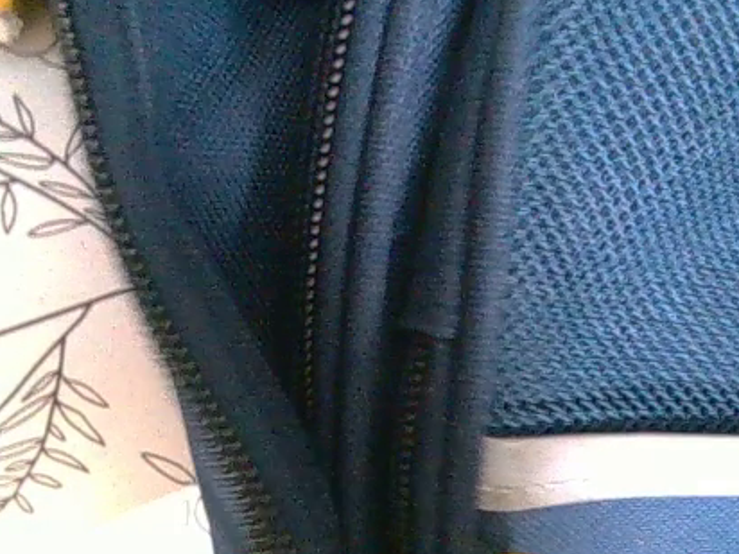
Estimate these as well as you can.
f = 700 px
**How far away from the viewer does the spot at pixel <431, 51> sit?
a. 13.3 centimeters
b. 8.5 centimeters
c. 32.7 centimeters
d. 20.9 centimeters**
b

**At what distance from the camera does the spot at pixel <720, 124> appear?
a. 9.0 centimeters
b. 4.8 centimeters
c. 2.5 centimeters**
a

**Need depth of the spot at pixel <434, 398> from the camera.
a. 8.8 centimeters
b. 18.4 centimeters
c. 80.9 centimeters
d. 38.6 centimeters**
a

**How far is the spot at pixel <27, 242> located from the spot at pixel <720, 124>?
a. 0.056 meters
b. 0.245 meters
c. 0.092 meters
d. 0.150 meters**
c

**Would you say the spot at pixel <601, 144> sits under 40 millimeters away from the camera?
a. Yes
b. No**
b

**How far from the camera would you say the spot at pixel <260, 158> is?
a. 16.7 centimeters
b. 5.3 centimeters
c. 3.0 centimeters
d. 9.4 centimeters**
d

